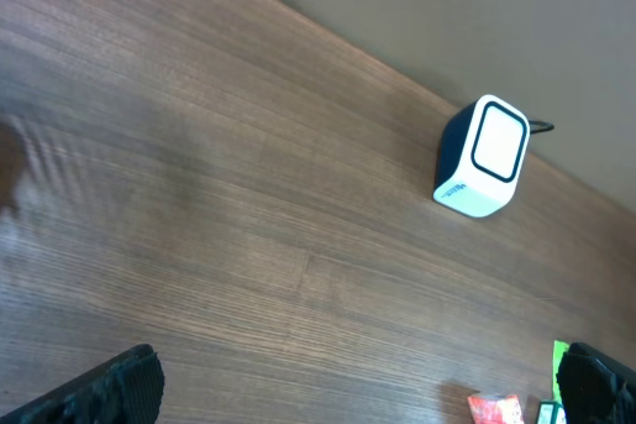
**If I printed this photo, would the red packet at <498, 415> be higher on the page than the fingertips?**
no

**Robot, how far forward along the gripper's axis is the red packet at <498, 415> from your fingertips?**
204 millimetres

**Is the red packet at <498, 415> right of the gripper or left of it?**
right

